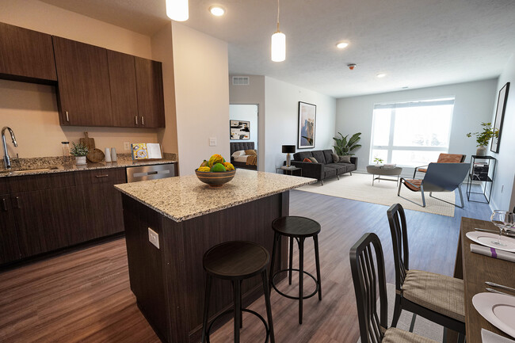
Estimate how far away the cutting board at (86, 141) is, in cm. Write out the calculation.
Edges: (83, 134), (95, 148)
Actual size ~ 24.3 cm
Size in pixels = sqrt((95 - 83)**2 + (148 - 134)**2) = 18 px
Focal length ~ 220 px
Depth = focal length * actual size / size in pixels = 220 * 24.3 / 18 = 297.0 cm
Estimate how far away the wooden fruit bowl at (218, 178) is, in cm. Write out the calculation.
Edges: (195, 173), (236, 172)
Actual size ~ 27.3 cm
Size in pixels = sqrt((236 - 195)**2 + (173 - 172)**2) = 41 px
Depth = focal length * actual size / size in pixels = 220 * 27.3 / 41 = 146.5 cm
